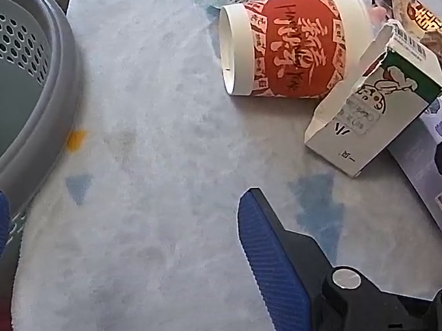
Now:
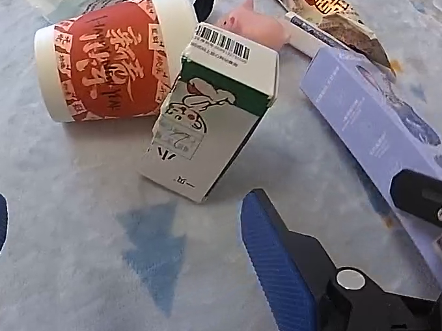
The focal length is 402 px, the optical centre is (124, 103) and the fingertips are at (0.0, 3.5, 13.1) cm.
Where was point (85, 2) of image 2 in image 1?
out of view
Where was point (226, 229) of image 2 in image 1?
[370, 202]
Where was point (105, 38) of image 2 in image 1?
[296, 25]
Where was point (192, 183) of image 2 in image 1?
[354, 158]
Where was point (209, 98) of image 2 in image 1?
[397, 84]
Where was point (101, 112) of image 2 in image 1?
[278, 90]
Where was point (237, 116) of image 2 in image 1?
[413, 101]
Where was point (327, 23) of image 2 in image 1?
[427, 38]
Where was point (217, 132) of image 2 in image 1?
[392, 114]
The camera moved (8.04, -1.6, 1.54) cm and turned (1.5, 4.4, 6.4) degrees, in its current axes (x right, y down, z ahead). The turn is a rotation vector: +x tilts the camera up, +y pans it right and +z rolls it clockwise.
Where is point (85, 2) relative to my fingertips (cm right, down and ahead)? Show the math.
Match in image 1: out of view, so can't triangulate
Depth by eye ≈ 27.3 cm
Right of the camera ≈ -2.7 cm
Down from the camera ≈ -7.0 cm
From the fingertips = (right, down, depth) − fingertips = (-2.7, -7.0, 27.3) − (0.0, 3.5, 13.1) = (-2.7, -10.5, 14.2) cm
Would the fingertips close on that exact spot? no
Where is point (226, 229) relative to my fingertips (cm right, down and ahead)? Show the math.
Match in image 1: (370, 202)
Lens distortion: too large to triangulate
Depth by eye ≈ 18.3 cm
Right of the camera ≈ 5.0 cm
Down from the camera ≈ 6.1 cm
From the fingertips = (right, down, depth) − fingertips = (5.0, 6.1, 18.3) − (0.0, 3.5, 13.1) = (5.0, 2.6, 5.2) cm
Would the fingertips close on that exact spot? no
